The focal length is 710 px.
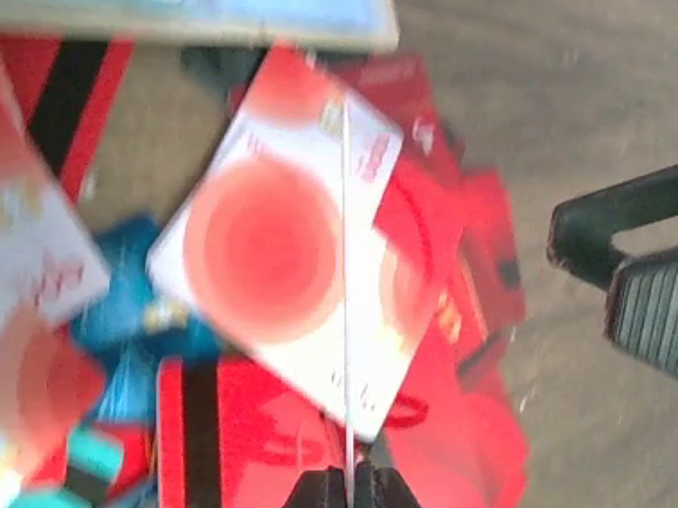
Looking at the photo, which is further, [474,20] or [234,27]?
[474,20]

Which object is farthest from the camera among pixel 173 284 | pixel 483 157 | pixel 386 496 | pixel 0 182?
pixel 483 157

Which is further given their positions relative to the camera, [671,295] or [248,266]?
[248,266]

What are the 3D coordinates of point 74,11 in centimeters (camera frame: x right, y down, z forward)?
(-6.4, -5.9, 17.0)

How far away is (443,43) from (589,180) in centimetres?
10.2

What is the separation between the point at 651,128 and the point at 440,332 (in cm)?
20.2

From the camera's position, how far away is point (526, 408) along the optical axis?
272mm

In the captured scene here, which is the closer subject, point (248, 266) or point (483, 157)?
point (248, 266)

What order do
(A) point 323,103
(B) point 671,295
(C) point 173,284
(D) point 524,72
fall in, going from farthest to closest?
1. (D) point 524,72
2. (A) point 323,103
3. (C) point 173,284
4. (B) point 671,295

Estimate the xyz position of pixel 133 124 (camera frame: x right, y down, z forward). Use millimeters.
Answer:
(-54, -34, 185)

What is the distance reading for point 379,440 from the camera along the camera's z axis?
216 mm

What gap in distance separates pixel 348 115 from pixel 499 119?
0.085 metres

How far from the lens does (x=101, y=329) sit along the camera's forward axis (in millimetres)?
171

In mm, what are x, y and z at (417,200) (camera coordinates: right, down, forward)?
(26, -18, 238)

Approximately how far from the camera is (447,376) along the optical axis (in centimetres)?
23.9

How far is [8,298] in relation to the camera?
0.151 metres

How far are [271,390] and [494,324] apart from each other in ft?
0.333

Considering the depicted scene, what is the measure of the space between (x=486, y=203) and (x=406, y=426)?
0.303 feet

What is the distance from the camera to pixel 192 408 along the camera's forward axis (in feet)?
0.583

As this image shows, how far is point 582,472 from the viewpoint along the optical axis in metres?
0.291

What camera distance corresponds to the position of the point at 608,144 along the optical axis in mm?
333

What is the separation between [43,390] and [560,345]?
209mm

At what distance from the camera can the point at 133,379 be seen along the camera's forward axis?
17.5 centimetres
